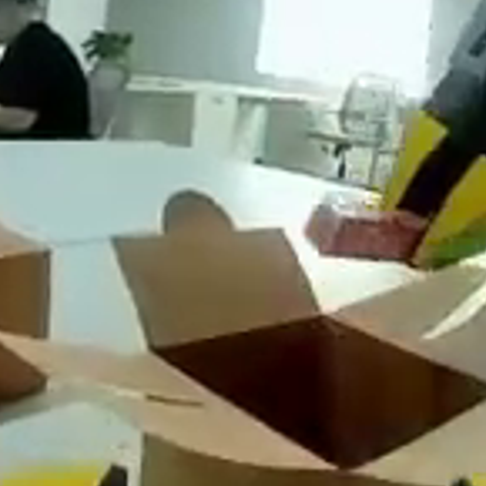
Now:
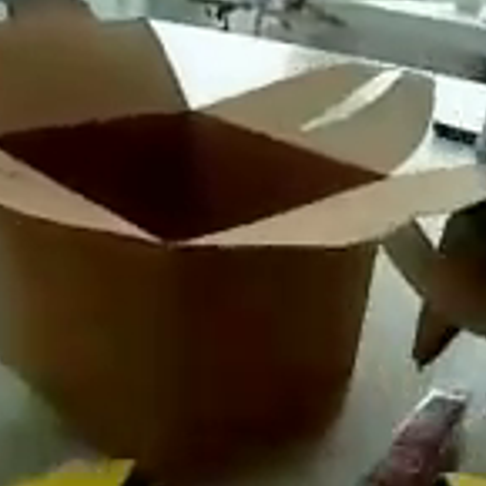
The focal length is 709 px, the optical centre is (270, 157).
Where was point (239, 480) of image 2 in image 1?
out of view
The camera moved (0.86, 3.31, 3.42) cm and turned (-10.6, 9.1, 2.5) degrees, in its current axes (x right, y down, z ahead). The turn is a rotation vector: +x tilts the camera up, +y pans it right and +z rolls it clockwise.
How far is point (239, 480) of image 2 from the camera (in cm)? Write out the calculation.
In image 1: out of view, so can't triangulate
Estimated depth ≈ 19.6 cm
